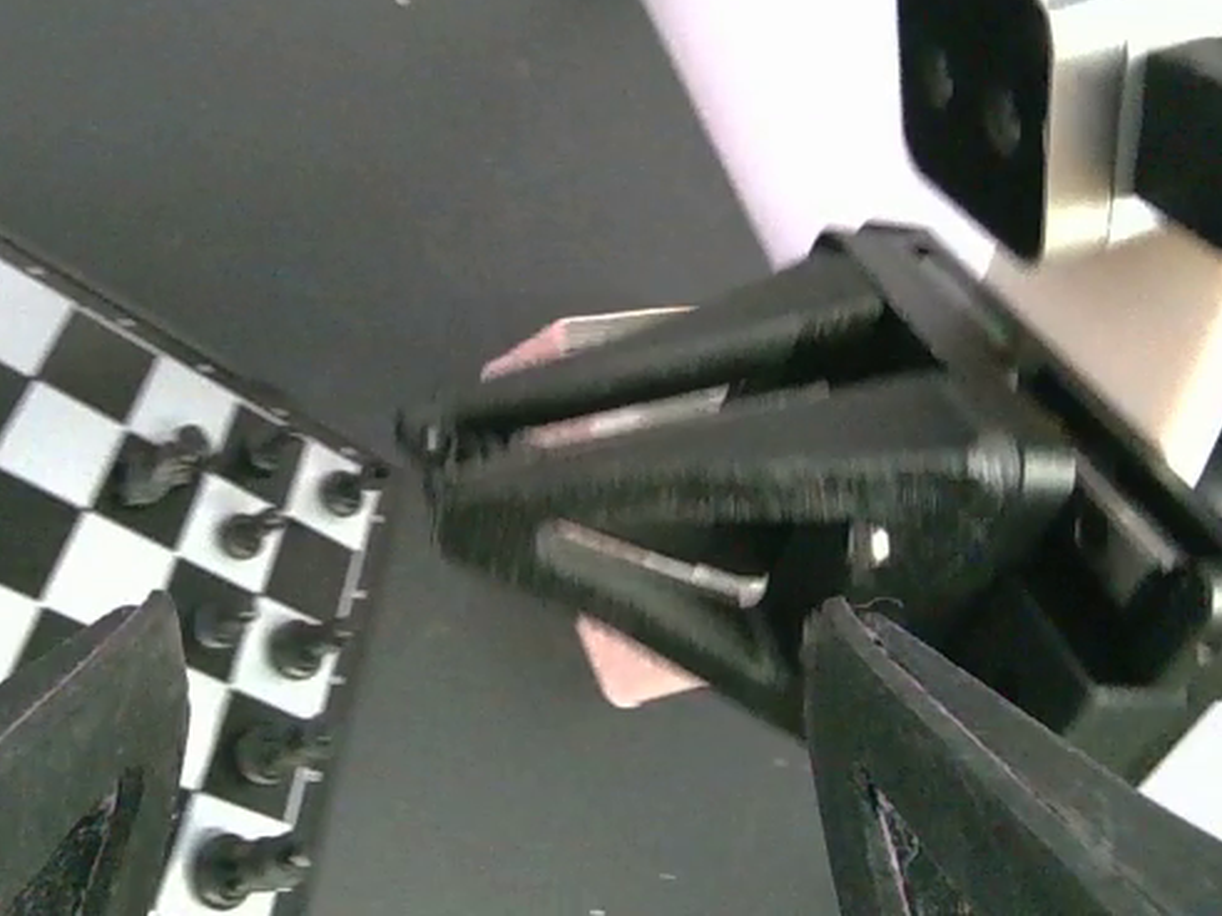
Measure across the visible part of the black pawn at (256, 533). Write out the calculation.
Actual span ~ 2.0 cm
Edges: (217, 541), (278, 529)
Span in the image = sqrt((278 - 217)**2 + (541 - 529)**2) = 62 px
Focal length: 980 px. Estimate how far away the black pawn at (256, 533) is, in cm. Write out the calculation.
Distance from the camera = focal length * actual span / span in the image = 980 * 2.0 / 62 = 31.6 cm
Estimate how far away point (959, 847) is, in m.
0.066
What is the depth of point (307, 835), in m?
0.296
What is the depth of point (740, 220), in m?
0.754
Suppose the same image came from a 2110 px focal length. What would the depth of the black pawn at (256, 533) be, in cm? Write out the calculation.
Distance from the camera = focal length * actual span / span in the image = 2110 * 2.0 / 62 = 68.1 cm
